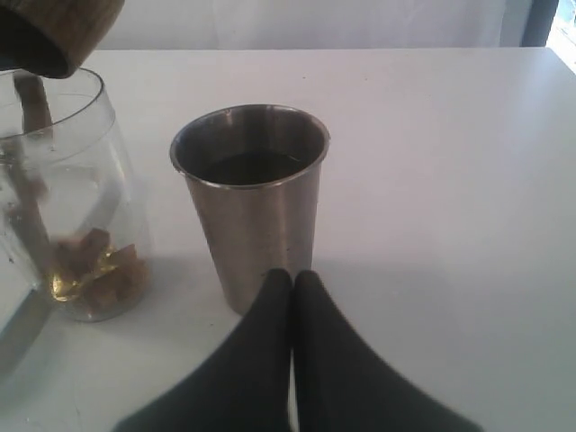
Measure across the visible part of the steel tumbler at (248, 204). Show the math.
True size ≈ 7.2 cm
Opposite edges: (201, 223), (319, 176)
Apparent size = sqrt((319 - 201)^2 + (223 - 176)^2) = 127 px
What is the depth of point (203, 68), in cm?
65.6
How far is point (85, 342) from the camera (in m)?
0.297
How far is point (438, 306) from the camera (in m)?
0.305
